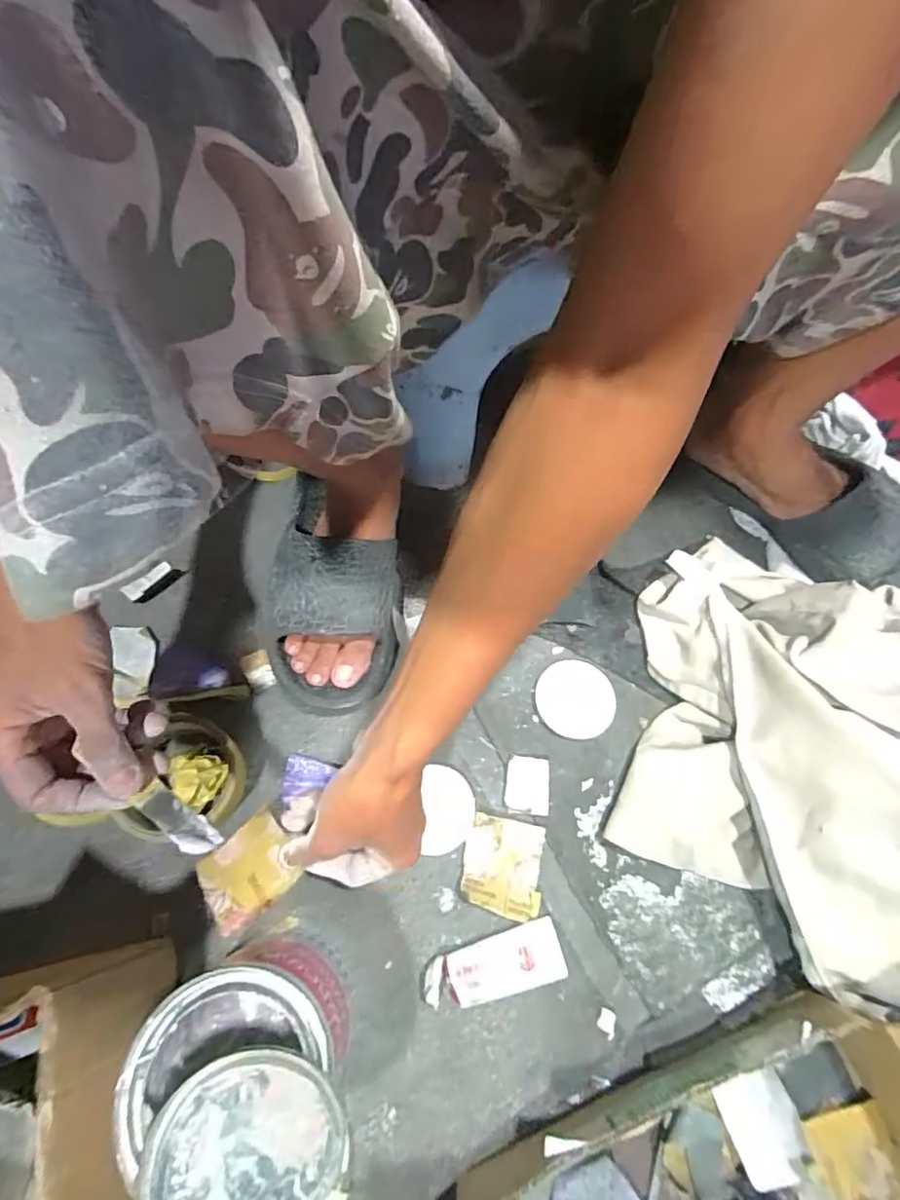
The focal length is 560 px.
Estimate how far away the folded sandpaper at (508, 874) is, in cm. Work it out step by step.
Endpoints: (508, 817), (508, 921)
True size ≈ 8.0 cm
Size in the image = 921 − 817 = 104 px
Depth = focal length × true size / size in the image = 560 × 8.0 / 104 = 43.1 cm
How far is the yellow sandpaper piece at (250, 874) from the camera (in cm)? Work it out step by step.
Endpoints: (206, 906), (288, 837)
True size ≈ 7.6 cm
Size in the image = √((288 − 206)² + (906 − 837)²) = 107 px
Depth = focal length × true size / size in the image = 560 × 7.6 / 107 = 39.8 cm
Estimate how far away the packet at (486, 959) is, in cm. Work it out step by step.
Endpoints: (422, 994), (560, 945)
True size ≈ 10.5 cm
Size in the image = √((560 − 422)² + (994 − 945)²) = 146 px
Depth = focal length × true size / size in the image = 560 × 10.5 / 146 = 40.3 cm
